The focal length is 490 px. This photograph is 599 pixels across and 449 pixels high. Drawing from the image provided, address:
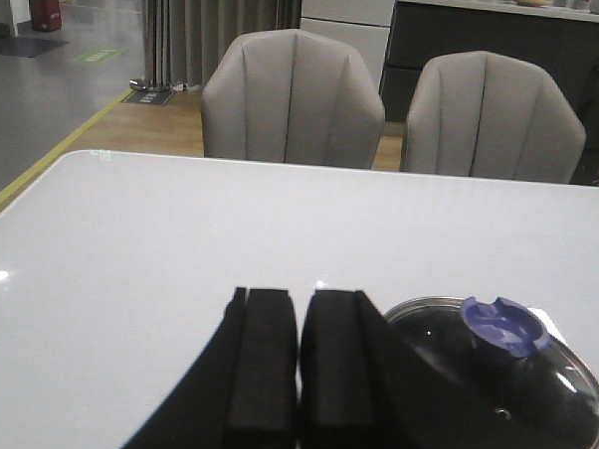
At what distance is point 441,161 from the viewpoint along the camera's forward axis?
1.34 metres

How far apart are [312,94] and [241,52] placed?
8.51 inches

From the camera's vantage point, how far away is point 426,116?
1239mm

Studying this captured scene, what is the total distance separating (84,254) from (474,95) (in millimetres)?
1090

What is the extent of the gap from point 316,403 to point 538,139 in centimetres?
138.4

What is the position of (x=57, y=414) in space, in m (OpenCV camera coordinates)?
(-0.197, 0.155, 0.408)

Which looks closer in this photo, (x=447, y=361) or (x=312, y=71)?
(x=447, y=361)

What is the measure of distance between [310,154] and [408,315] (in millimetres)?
960

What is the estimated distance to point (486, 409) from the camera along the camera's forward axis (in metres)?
0.07

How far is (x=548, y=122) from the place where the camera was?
126.6cm

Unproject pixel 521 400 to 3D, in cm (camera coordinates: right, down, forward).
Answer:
(15.5, 12.3, 34.5)

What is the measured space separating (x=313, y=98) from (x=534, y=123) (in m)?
0.59

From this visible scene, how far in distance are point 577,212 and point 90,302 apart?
789mm

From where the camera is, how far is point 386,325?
0.09m

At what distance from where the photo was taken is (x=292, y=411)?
0.07m

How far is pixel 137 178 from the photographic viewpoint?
2.617ft

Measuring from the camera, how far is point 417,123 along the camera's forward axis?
48.34 inches

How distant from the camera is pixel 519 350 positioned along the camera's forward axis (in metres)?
0.33

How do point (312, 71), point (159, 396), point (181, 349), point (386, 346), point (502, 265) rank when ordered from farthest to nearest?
point (312, 71) → point (502, 265) → point (181, 349) → point (159, 396) → point (386, 346)

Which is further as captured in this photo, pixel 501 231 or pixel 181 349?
pixel 501 231

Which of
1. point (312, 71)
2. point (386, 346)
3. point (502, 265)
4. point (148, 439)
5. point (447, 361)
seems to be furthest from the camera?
point (312, 71)

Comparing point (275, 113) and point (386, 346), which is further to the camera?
point (275, 113)

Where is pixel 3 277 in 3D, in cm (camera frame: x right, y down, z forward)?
(-32.7, 5.8, 54.9)
